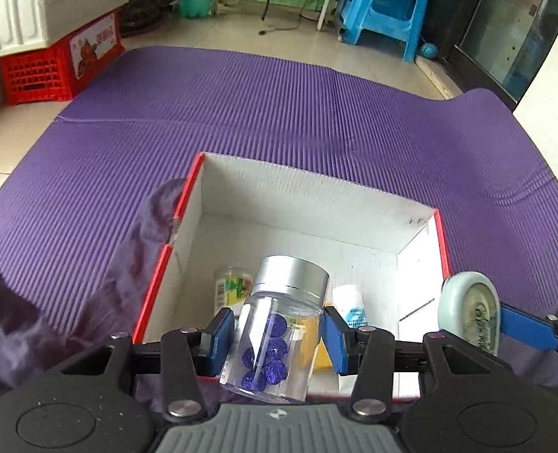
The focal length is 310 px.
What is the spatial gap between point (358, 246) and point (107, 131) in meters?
0.481

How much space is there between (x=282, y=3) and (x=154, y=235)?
1432mm

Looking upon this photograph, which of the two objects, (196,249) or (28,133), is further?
(28,133)

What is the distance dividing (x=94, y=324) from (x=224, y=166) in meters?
0.224

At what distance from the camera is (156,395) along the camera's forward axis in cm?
25.5

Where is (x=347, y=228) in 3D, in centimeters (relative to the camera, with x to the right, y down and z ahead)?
(8.5, 0.3, 38.6)

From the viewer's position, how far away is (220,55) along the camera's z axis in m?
0.780

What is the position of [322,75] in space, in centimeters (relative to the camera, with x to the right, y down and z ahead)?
(12.1, -41.9, 79.5)

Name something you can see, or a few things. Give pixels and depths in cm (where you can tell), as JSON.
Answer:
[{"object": "dark purple cloth", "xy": [7, 317]}, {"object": "clear jar", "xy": [276, 330]}, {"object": "ribbed purple mat", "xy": [281, 107], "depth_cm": 64.3}, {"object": "dispenser", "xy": [470, 313], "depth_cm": 14.7}, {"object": "white packet", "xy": [350, 302], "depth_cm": 32.9}, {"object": "red box", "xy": [163, 262], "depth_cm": 24.3}]

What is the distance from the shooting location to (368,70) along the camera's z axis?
946 millimetres

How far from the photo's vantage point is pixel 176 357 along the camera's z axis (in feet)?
0.254

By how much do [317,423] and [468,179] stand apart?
2.366 ft

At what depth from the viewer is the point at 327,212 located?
1.202 feet

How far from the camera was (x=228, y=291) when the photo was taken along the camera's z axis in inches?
11.85

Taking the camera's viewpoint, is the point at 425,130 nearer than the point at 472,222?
No

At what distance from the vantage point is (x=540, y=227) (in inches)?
19.42

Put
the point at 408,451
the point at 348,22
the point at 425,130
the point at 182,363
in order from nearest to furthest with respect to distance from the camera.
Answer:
the point at 408,451 < the point at 182,363 < the point at 425,130 < the point at 348,22

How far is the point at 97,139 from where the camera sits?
0.485 meters
